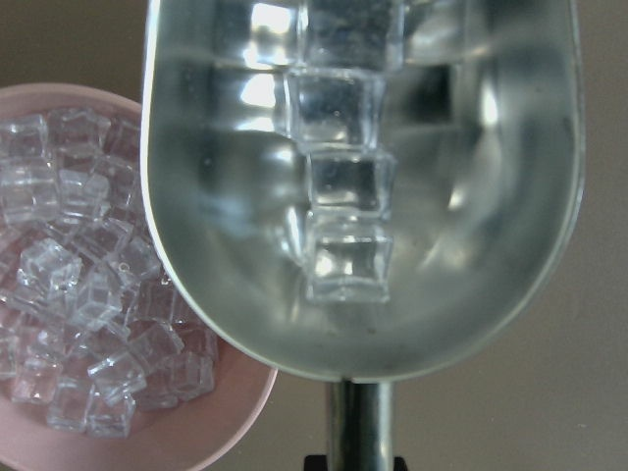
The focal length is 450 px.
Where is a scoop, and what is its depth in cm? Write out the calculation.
Position in the image: (363, 166)
Endpoints: (153, 235), (568, 235)
Span in pixels = 568 - 153 = 415 px
Actual span ~ 9.7 cm
Depth = focal length * actual span / span in pixels = 450 * 9.7 / 415 = 10.5 cm
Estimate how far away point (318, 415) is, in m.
0.32
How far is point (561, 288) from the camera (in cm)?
28.8
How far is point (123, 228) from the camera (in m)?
0.23
